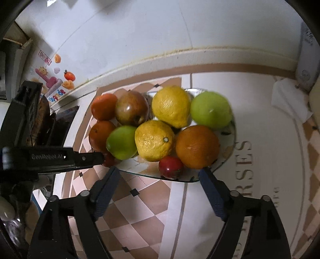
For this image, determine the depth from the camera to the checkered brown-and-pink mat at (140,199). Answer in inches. Roughly 7.3 in
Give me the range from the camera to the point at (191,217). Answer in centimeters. Roughly 14.6 cm
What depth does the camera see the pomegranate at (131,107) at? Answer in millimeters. Roughly 197 mm
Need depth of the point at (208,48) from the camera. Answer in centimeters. Roughly 22.9 cm
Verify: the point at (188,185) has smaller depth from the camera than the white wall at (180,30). Yes
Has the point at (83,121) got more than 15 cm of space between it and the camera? Yes
